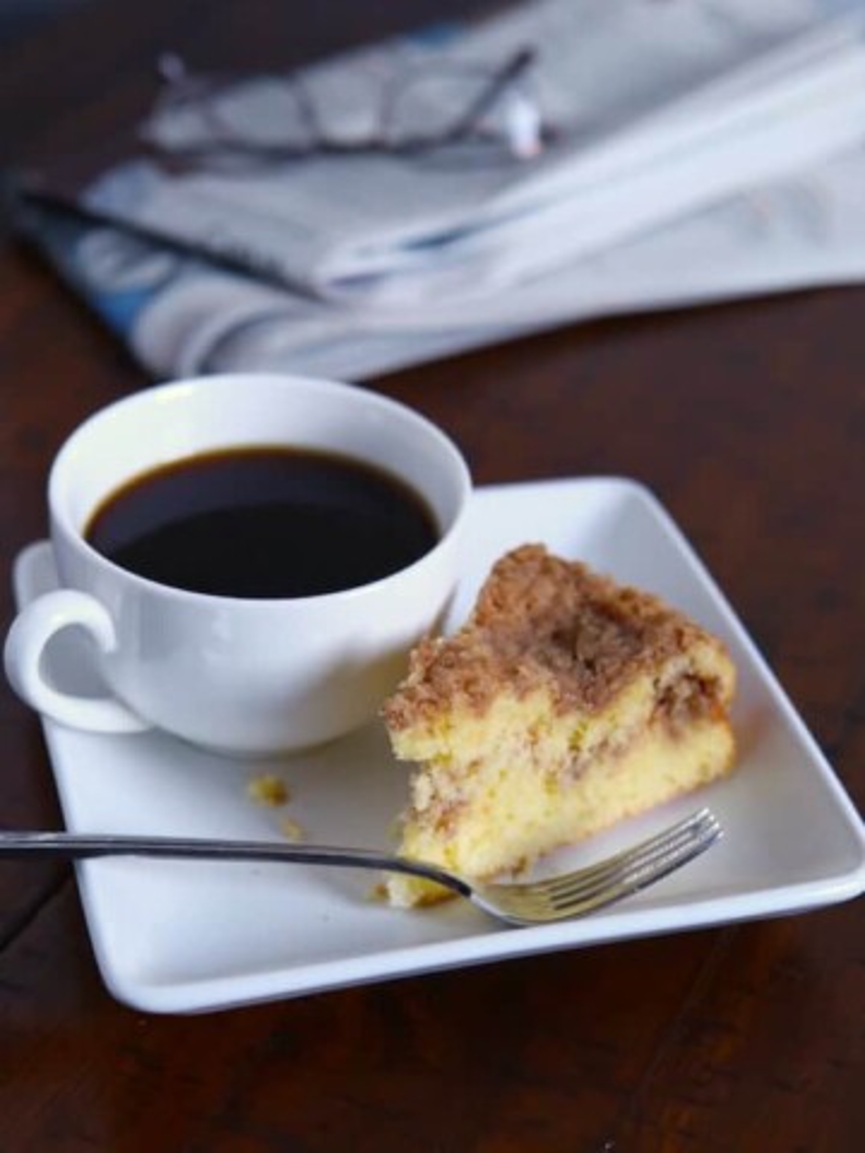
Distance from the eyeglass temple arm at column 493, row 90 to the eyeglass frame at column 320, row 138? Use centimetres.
6.7 centimetres
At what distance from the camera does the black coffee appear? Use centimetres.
68.5 centimetres
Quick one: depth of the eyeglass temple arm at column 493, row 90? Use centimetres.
96.6 centimetres
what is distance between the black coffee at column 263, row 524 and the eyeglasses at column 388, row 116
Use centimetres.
30.7 centimetres
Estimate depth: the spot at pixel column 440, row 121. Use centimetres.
94.8 centimetres
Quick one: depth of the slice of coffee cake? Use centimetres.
64.1 centimetres
